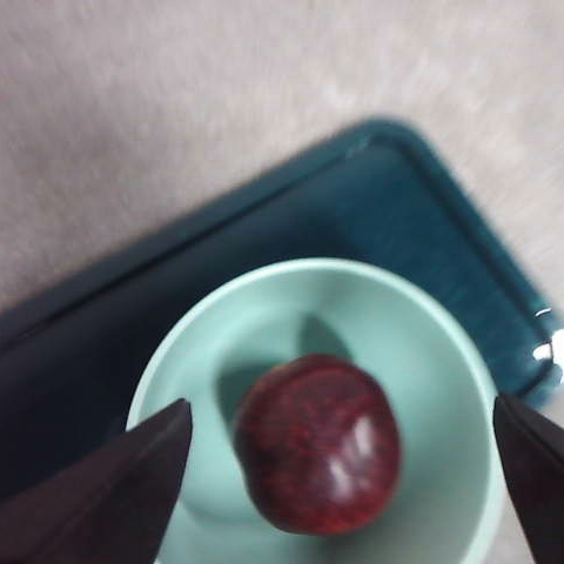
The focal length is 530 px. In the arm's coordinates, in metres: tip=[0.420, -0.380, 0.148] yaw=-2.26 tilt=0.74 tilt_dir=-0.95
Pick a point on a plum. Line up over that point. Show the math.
Plum: at (343, 471)
Where the gripper would land: (311, 430)
Error right in the picture ≈ 0.009 m
Error up in the picture ≈ -0.013 m
Picture right, in the arm's axes = (cos(yaw), sin(yaw)) = (cos(-2.26), sin(-2.26)) = (-0.636, -0.772)
Picture up, in the arm's axes = (-sin(yaw), cos(yaw)) = (0.772, -0.636)
Move = error right · picture right + error up · picture up = 0.009 · (-0.636, -0.772) + (-0.013) · (0.772, -0.636) = (-0.016, 0.001) m
Goal = tip + move = (0.420, -0.380) + (-0.016, 0.001) = (0.404, -0.379) m
Length of the move = √((-0.016)² + 0.001²) = 0.016 m
Lined up before the move (within 0.02 m)? 0.016 < 0.02, so yes
